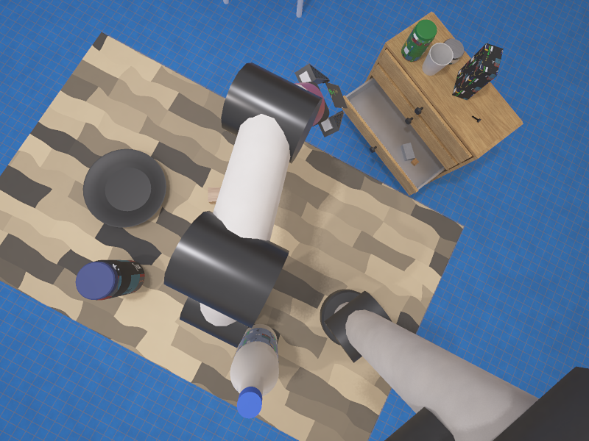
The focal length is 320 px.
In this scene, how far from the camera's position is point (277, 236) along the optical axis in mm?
715

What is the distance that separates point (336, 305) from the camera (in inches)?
26.39

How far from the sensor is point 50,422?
135.6cm

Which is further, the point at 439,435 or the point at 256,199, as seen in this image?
the point at 256,199

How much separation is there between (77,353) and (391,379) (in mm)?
1542

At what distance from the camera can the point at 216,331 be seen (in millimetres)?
485

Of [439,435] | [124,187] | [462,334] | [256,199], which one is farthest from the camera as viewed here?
[462,334]

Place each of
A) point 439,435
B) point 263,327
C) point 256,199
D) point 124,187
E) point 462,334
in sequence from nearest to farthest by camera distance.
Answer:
point 439,435 < point 256,199 < point 263,327 < point 124,187 < point 462,334

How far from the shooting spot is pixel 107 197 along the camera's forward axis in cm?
69.6

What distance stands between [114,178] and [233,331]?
1.496ft

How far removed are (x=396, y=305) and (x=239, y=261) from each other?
0.513m

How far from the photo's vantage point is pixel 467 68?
1110 millimetres

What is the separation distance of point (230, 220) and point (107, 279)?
0.352 metres

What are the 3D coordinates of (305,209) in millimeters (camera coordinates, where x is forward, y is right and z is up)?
(727, 24, 26)

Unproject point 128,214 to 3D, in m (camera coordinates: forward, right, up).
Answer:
(0.690, -0.358, 0.012)

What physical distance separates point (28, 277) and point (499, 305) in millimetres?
1807

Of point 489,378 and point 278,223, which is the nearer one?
point 489,378

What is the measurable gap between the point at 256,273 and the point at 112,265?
39.3cm

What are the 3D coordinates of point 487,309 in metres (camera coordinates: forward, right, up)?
(1.546, 0.932, -0.428)

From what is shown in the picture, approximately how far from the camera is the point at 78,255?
681 millimetres

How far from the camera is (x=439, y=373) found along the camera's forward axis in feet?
0.890

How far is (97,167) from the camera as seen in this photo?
0.691m

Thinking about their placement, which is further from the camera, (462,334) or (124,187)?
(462,334)
